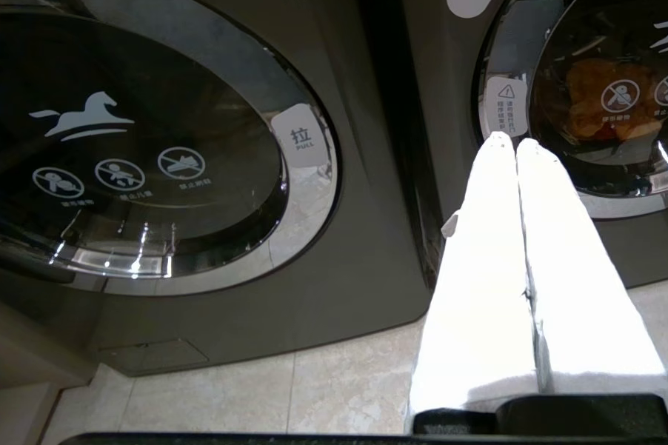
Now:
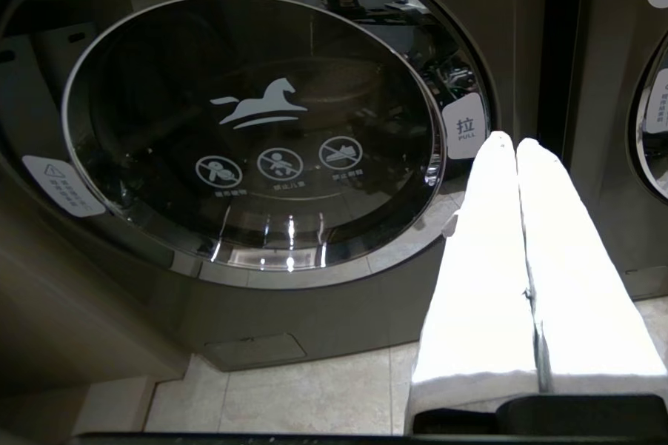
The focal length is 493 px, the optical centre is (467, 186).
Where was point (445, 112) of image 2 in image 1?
[274, 122]
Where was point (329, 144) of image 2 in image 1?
[166, 155]
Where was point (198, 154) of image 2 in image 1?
[32, 165]
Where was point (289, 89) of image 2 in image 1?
[110, 102]
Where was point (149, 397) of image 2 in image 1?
[52, 403]
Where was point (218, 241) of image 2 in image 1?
[80, 249]
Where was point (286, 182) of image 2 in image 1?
[132, 192]
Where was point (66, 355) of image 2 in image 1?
out of view
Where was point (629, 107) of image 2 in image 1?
[470, 115]
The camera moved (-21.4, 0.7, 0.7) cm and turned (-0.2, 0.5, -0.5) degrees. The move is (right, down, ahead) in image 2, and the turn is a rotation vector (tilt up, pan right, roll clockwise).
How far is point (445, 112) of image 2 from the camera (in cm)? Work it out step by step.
Same point in image 1: (274, 122)
Lens distortion: small
Without the rotation = (274, 122) rotated by (0.2, -0.5, 0.5) degrees = (270, 118)
Disparity in x = 270 − 445 = -175 px
Pixels from centre = 270 − 467 = -197 px
Depth = (focal length × move right − pixels from centre × move ahead) ÷ disparity = (493 × (-21.4) − (-197) × 0.7) ÷ (-175) = (-10550.2 − (-137.9)) ÷ (-175) = -10412.3 ÷ (-175) = 59.5 cm
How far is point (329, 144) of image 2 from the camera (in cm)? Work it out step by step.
Same point in image 1: (166, 155)
Lens distortion: small
Without the rotation = (166, 155) rotated by (0.2, -0.5, 0.5) degrees = (160, 150)
Disparity in x = 160 − 329 = -169 px
Pixels from centre = 160 − 467 = -307 px
Depth = (focal length × move right − pixels from centre × move ahead) ÷ disparity = (493 × (-21.4) − (-307) × 0.7) ÷ (-169) = (-10550.2 − (-214.9)) ÷ (-169) = -10335.3 ÷ (-169) = 61.2 cm
